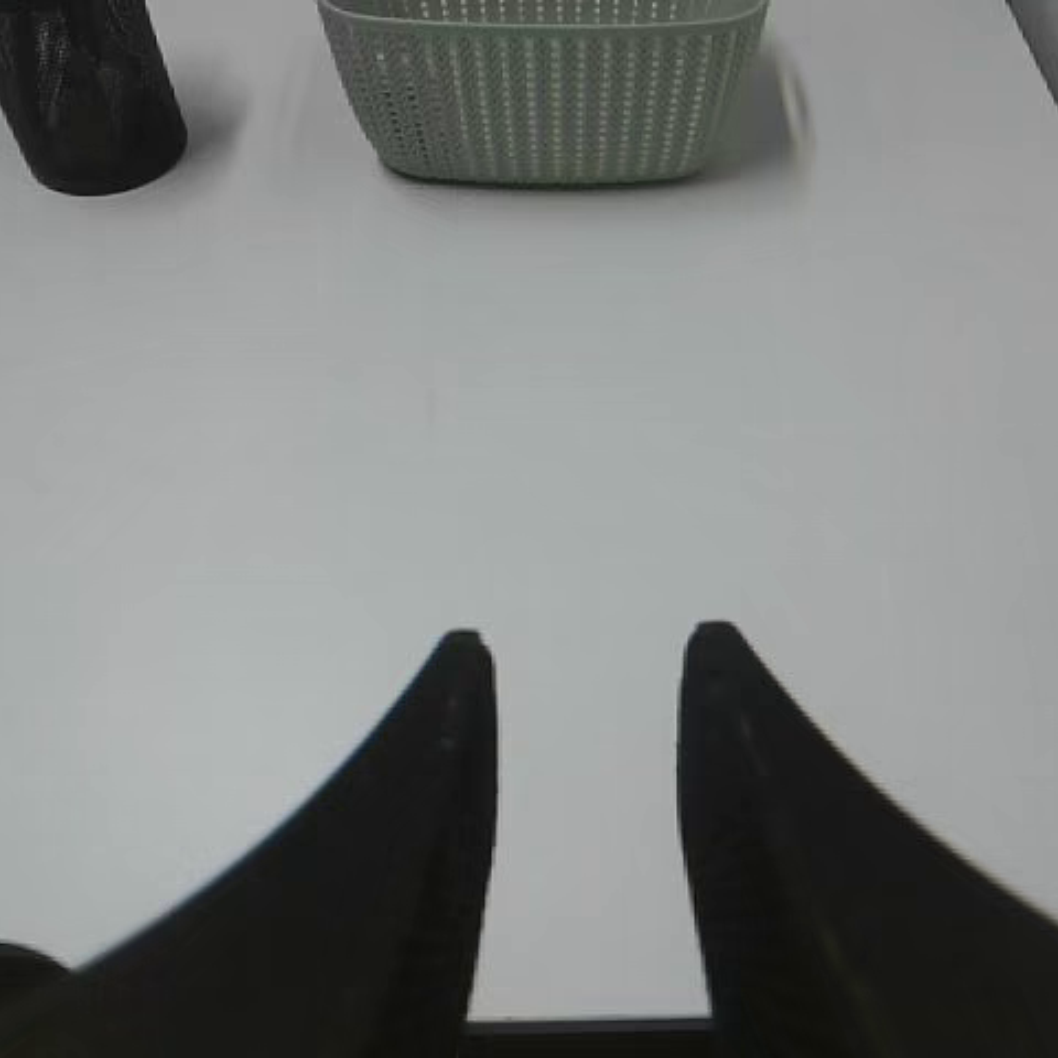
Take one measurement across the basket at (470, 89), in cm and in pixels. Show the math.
Actual size ≈ 16.8 cm
Edge pixels: (347, 92), (735, 92)
Apparent size = 735 − 347 = 388 px
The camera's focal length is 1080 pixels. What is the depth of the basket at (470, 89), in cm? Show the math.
Distance from the camera = focal length × actual size / apparent size = 1080 × 16.8 / 388 = 46.8 cm
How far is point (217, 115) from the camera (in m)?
0.535
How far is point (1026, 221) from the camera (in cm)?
49.2
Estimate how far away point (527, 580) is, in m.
0.374
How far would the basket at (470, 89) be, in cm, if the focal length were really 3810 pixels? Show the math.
Distance from the camera = focal length × actual size / apparent size = 3810 × 16.8 / 388 = 165.0 cm
